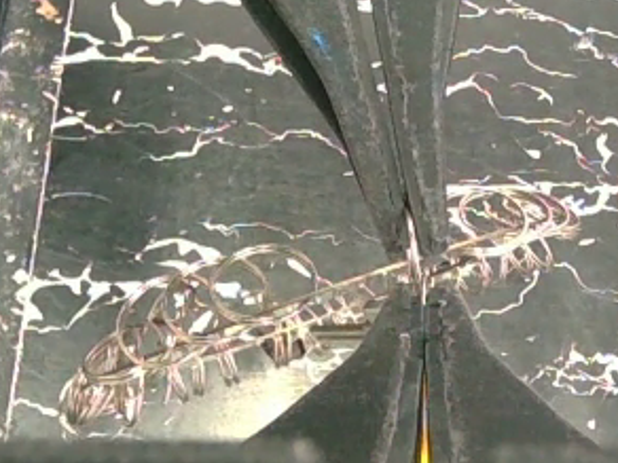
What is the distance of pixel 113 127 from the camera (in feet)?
1.389

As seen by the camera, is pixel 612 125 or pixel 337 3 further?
pixel 612 125

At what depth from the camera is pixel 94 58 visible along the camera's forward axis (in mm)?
429

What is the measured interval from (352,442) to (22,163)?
0.369 meters

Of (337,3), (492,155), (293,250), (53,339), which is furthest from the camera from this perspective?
(492,155)

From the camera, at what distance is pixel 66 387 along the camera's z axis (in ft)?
1.281

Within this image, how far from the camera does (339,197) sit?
439 millimetres

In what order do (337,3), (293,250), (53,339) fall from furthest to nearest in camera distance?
(293,250), (53,339), (337,3)

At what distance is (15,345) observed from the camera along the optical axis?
39.7 cm

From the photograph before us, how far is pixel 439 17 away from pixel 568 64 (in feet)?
1.250

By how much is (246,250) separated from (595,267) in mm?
200

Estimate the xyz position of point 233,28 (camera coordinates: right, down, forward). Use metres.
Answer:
(-0.039, -0.108, 0.448)

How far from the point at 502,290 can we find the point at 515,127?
0.319 ft

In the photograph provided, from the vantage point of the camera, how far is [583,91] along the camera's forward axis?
48.8 cm

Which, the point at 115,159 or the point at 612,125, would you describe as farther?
the point at 612,125

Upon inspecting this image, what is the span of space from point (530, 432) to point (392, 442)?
0.014 meters

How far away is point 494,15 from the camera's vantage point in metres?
0.487

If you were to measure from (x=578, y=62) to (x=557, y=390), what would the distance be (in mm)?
200

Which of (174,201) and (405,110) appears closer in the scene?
(405,110)

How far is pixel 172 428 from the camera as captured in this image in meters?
0.398

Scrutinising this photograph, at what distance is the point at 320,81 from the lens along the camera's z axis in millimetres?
157

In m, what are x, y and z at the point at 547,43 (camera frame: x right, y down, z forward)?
(0.146, -0.115, 0.490)

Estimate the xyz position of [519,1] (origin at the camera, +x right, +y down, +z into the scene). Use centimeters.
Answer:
(12.9, -14.2, 49.3)
